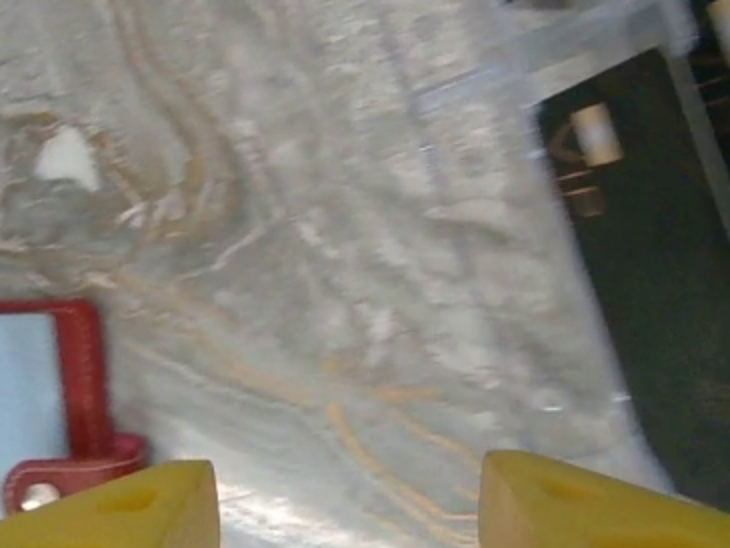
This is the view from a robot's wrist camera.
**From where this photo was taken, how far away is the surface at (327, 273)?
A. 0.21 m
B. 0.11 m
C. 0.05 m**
A

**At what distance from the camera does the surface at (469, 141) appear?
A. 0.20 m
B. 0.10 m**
A

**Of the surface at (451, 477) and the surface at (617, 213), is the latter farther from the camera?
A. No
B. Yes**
A

